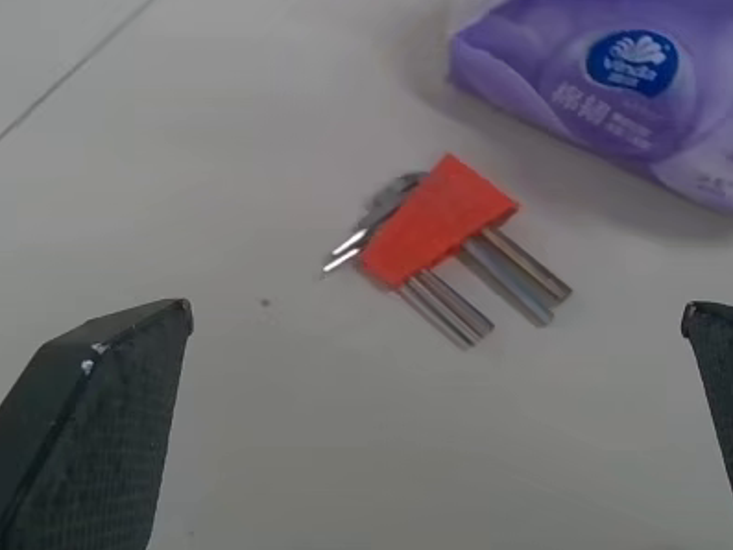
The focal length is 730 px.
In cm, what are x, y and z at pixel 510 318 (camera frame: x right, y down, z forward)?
(4.3, 1.3, 22.0)

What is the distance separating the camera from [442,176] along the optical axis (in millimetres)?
236

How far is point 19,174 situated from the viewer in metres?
0.255

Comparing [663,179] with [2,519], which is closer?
[2,519]

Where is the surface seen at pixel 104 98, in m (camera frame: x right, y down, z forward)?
(-0.099, -0.067, 0.274)

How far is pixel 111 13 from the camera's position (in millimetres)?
300

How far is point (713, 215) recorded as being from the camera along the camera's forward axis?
0.791 feet

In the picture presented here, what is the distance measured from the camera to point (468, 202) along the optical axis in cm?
23.1

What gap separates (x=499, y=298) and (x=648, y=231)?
2.27 inches

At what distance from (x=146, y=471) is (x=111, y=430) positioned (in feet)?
0.040

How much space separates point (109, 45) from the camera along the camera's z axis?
0.290 metres

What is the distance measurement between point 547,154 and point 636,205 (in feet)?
0.116

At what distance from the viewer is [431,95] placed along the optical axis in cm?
27.2

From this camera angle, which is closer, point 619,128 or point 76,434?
point 76,434

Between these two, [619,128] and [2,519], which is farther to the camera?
[619,128]

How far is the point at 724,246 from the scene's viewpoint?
0.234 m

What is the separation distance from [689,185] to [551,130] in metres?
0.048

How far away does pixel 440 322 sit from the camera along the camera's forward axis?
218mm

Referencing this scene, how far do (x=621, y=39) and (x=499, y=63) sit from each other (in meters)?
0.039

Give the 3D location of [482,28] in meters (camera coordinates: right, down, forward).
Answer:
(0.040, -0.084, 0.248)

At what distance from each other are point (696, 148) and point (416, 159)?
90 mm
